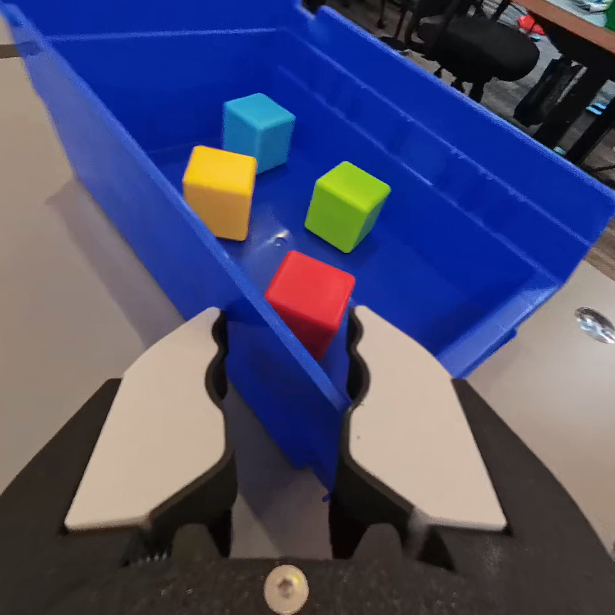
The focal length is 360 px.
Q1. So how far away from us is the blue bin at (467, 204) in this picture? Use centimeters. Tell me briefly.
A1. Along the camera's viewing axis, the blue bin at (467, 204) is 26.2 centimeters out.

Q2. How far is the light-blue cube at (257, 130) from me, looking through this camera? Use centimeters. Tell me briefly.
A2. Looking through the camera, the light-blue cube at (257, 130) is about 27.9 centimeters away.

Q3. Depth order question: does point (381, 121) come after point (570, 184) going away from the camera? Answer yes or no.
A3. yes

Q4. Which is closer to the camera if you compare point (379, 107) and point (172, 230)? Tell me briefly.
A4. From the camera's viewpoint, the closer of point (379, 107) and point (172, 230) is point (172, 230).

Q5. Distance of point (20, 207) from the lens? Use centimeters. Tell me briefly.
A5. The distance between the lens and point (20, 207) is 23.7 centimeters.

Q6. Compute the depth of point (24, 42) in camera coordinates. Use centimeters. Tell me briefly.
A6. From the lens, point (24, 42) is about 18.3 centimeters away.

Q7. Let me know the depth of point (402, 222). Use centimeters. Tell me briefly.
A7. The camera is separated from point (402, 222) by 30.0 centimeters.

Q8. How far from the light-blue cube at (257, 130) is the blue bin at (467, 204)? Use centimeters. Tell me briefly.
A8. Going straight from the blue bin at (467, 204) to the light-blue cube at (257, 130) covers 16.0 centimeters.

